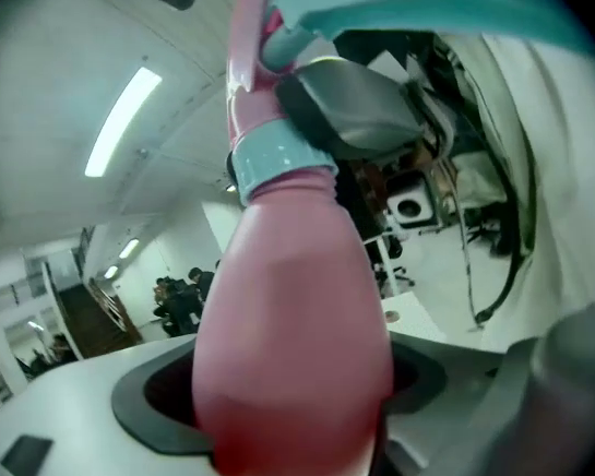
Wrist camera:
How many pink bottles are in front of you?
Just one
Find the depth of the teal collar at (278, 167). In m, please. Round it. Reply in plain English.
The depth is 0.06 meters.
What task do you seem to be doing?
Grasping a spray bottle
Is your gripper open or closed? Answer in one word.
Closed
